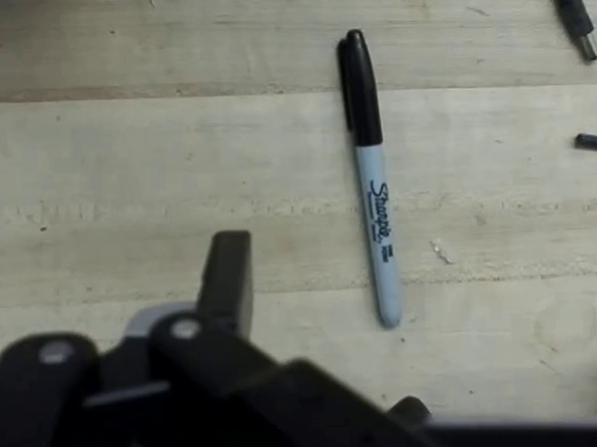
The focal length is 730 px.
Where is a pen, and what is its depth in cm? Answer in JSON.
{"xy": [373, 202], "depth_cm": 32.7}
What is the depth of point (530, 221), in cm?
34.6
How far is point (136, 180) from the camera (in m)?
0.327
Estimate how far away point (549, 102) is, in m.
0.339
